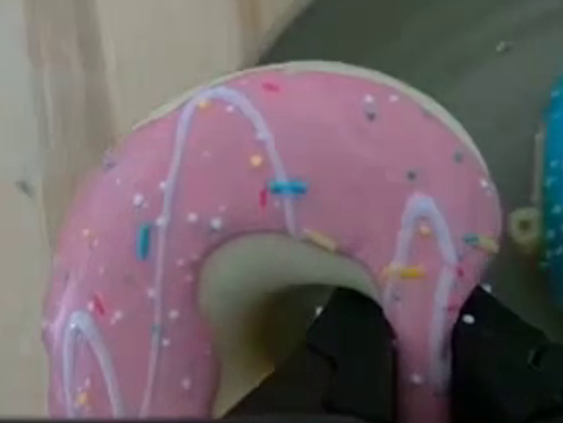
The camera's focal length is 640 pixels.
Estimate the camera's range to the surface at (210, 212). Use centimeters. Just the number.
9.0

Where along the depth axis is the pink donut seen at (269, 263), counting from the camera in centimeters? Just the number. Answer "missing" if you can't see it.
9.2

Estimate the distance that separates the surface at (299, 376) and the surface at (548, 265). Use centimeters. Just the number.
5.6

